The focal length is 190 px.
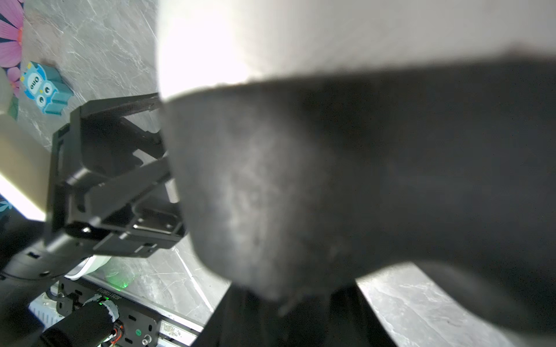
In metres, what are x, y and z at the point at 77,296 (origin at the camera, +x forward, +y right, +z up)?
(0.333, -0.363, -0.206)

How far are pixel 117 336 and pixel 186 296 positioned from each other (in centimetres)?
13.9

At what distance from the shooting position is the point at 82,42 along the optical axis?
0.991ft

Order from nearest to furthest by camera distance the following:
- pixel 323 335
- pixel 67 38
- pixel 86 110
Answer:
pixel 323 335
pixel 86 110
pixel 67 38

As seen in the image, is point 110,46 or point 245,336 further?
point 110,46

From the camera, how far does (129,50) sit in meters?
0.288

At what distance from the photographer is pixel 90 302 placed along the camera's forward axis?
31.8 cm

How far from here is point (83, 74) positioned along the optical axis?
0.307 m

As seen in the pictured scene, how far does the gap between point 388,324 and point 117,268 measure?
43.0cm

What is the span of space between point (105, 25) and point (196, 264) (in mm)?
365

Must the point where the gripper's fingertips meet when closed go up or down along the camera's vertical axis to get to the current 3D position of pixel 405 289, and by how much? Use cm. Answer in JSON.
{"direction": "down", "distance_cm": 9.4}

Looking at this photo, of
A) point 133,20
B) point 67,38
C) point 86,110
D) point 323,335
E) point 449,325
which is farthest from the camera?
point 67,38

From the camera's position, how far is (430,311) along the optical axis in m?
0.246

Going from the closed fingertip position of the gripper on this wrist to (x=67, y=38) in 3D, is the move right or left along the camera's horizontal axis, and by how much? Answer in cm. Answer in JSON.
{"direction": "left", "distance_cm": 35.1}

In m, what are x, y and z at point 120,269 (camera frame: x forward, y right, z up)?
(0.329, -0.287, -0.161)

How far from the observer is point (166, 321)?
32.0cm

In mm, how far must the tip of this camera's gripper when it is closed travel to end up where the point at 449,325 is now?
284

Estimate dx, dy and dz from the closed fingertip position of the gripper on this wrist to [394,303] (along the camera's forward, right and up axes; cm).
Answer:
(15.8, 13.7, -11.4)

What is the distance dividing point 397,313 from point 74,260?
32.8cm

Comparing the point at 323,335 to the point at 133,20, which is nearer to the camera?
the point at 323,335

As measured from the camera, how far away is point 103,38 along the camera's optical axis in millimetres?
294

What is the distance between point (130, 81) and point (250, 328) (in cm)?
37.0

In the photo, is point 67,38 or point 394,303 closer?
point 394,303

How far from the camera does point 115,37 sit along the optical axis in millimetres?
290

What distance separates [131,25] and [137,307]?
1.354 feet

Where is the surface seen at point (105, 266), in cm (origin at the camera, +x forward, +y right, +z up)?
(33.4, -31.7, -15.8)

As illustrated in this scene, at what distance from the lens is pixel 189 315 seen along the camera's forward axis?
0.310 meters
